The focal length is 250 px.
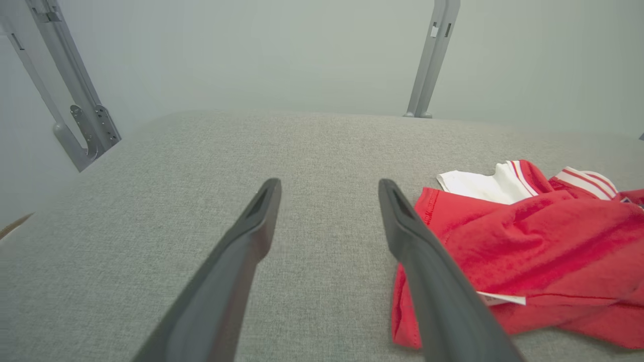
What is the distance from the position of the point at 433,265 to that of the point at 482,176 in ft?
0.887

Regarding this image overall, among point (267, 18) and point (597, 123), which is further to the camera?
point (597, 123)

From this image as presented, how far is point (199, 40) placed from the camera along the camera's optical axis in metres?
0.597

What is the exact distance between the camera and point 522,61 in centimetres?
71.2

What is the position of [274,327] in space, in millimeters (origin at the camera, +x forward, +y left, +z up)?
(168, 33, -107)

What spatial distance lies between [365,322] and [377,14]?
26.39 inches

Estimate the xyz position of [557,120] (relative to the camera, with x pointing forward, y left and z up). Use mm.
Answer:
(877, -873, 200)

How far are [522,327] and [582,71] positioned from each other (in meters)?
1.027

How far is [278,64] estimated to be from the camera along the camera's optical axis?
26.05 inches

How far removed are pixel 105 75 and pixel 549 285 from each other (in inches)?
36.37

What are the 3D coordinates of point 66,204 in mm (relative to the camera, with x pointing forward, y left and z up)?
(245, 270, -32)

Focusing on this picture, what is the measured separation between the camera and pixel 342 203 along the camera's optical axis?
0.834 feet

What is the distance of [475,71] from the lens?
72.7 cm

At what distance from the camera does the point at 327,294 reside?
0.610 feet

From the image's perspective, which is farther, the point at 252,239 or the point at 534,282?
the point at 534,282

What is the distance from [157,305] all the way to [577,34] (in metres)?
1.110

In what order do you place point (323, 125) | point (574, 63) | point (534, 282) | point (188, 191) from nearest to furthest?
point (534, 282) → point (188, 191) → point (323, 125) → point (574, 63)

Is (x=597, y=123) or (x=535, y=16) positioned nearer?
(x=535, y=16)

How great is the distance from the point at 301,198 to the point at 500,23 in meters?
0.762

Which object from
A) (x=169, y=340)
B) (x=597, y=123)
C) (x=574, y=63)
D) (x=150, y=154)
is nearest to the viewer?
(x=169, y=340)

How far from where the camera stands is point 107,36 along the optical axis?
56.0 cm

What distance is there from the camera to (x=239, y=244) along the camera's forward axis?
75 millimetres

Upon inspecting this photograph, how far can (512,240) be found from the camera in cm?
17.9
